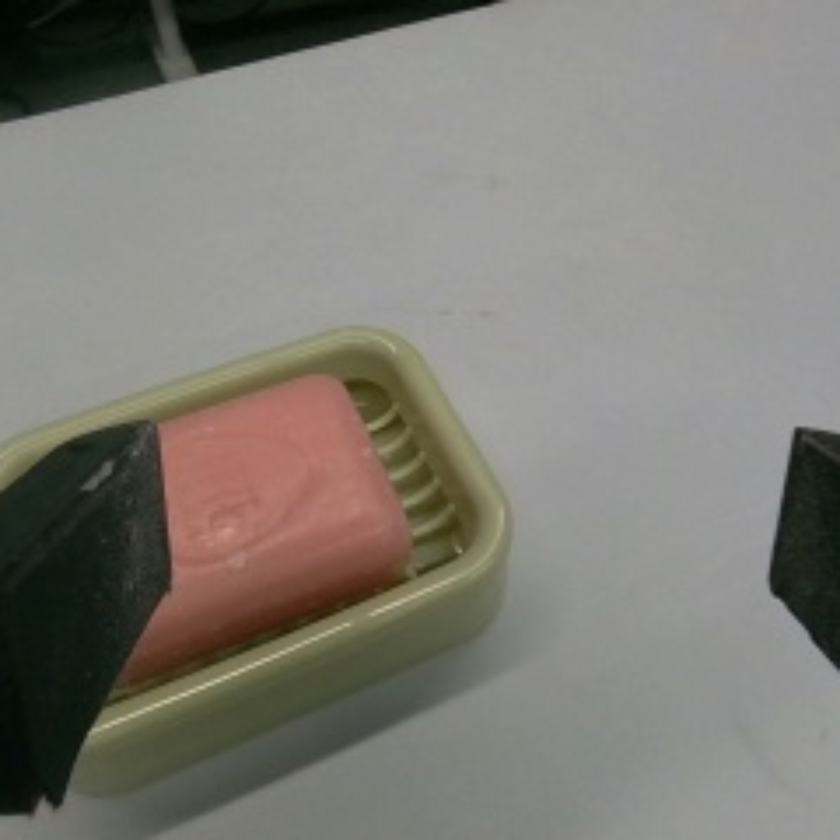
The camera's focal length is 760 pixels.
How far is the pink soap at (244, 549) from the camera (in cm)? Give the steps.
Real size: about 5.2 cm
Edges: (195, 416), (274, 629)
Size in the image = sqrt((274 - 195)^2 + (629 - 416)^2) = 227 px
Distance from the camera = focal length * real size / size in the image = 760 * 5.2 / 227 = 17.4 cm
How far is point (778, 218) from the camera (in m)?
0.289
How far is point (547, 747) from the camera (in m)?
0.180
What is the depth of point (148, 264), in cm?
27.0
